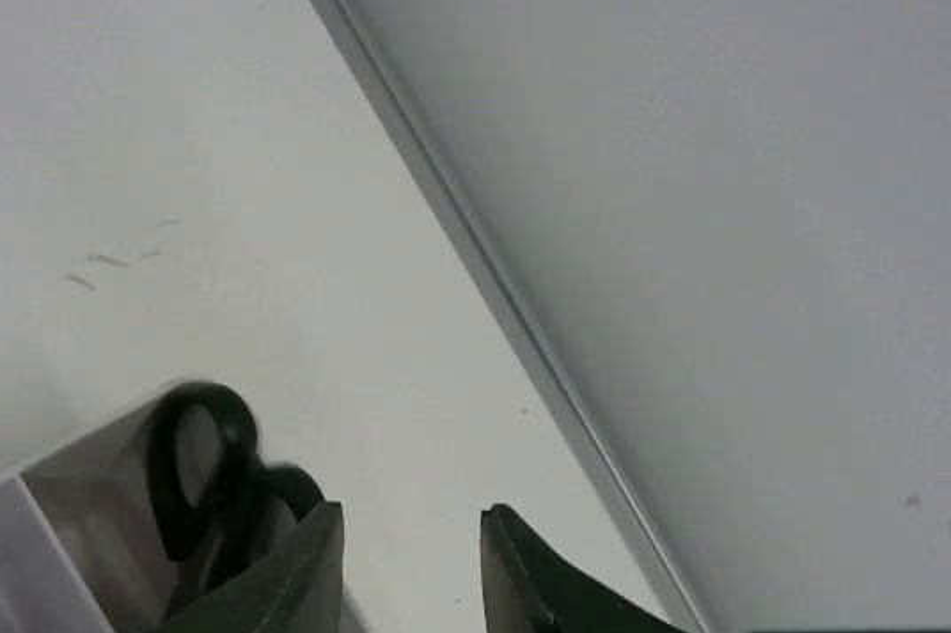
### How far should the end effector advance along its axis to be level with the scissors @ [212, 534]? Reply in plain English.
19 millimeters or so.

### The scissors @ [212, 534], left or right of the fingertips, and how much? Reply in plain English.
54 millimeters left or so.

